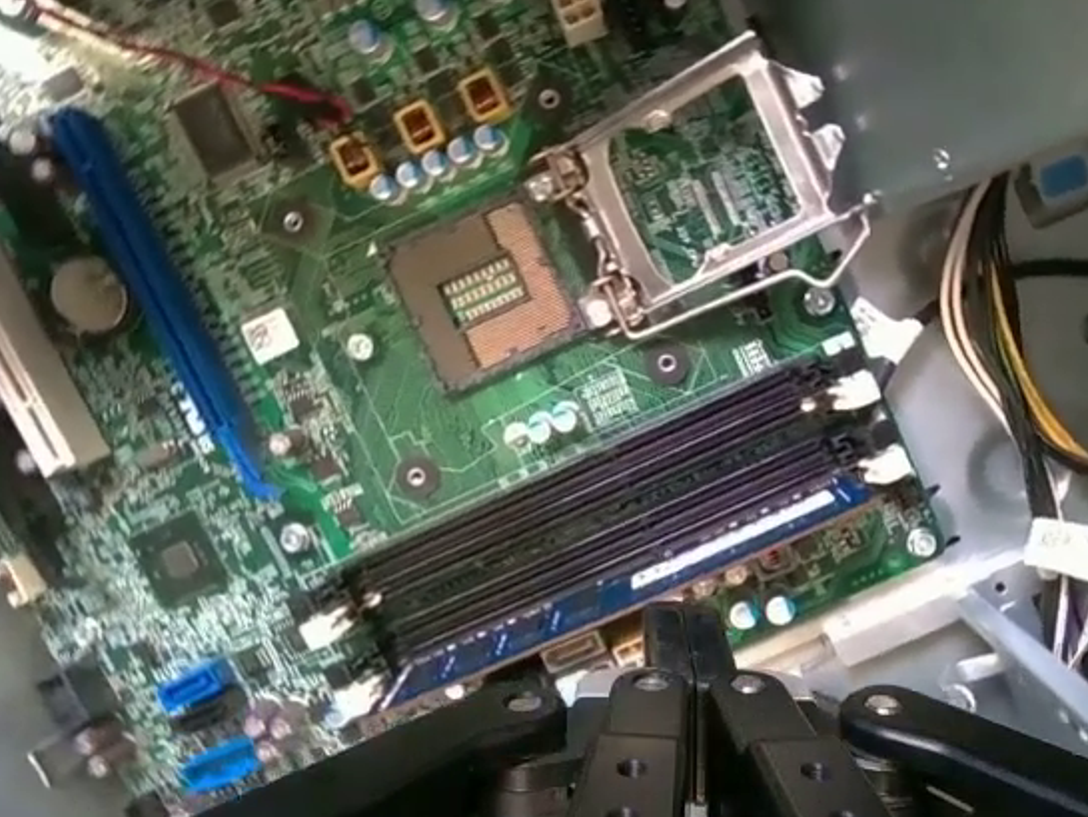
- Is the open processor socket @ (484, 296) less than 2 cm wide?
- No.
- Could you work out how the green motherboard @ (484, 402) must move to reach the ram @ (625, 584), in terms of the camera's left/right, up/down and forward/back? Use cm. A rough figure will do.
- Right 4 cm, down 5 cm and back 1 cm.
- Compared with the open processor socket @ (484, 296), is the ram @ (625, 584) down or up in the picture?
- Down.
